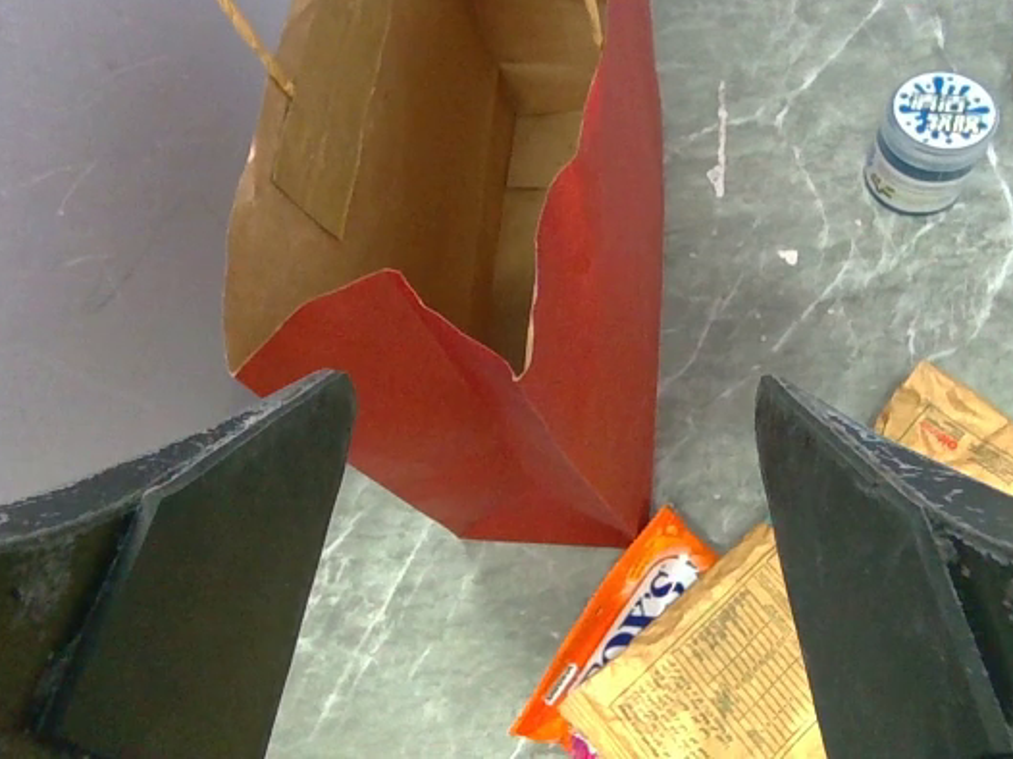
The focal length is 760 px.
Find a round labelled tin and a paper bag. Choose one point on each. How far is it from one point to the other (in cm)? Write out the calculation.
Round labelled tin: at (940, 118), depth ≈ 45.0 cm
Paper bag: at (443, 230), depth ≈ 41.0 cm
Offset across the image ≈ 29.9 cm
Depth offset = 45.0 - 41.0 = 4.0 cm
Total distance = √(offset across the image² + depth offset²) = √(29.9² + 4.0²) = 30.2 cm
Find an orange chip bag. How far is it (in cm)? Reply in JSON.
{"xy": [667, 557], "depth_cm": 40.6}
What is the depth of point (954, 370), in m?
0.453
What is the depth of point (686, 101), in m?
0.567
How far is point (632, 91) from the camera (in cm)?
32.0
